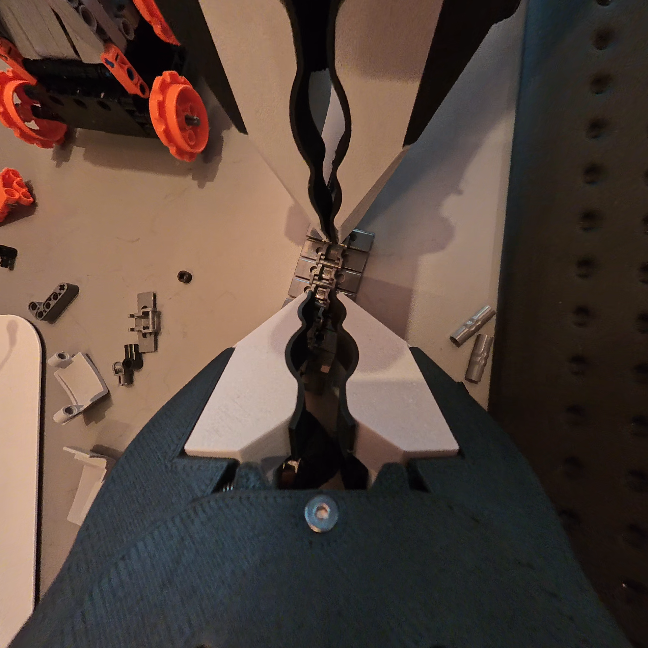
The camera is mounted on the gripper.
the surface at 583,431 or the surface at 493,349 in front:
The surface at 583,431
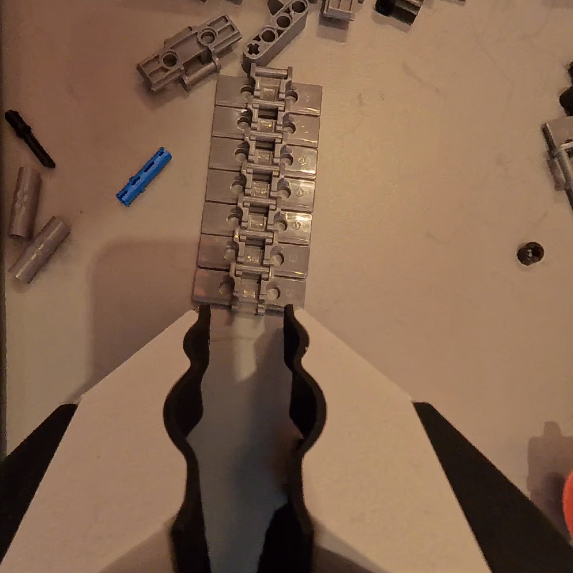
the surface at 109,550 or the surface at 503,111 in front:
The surface at 109,550
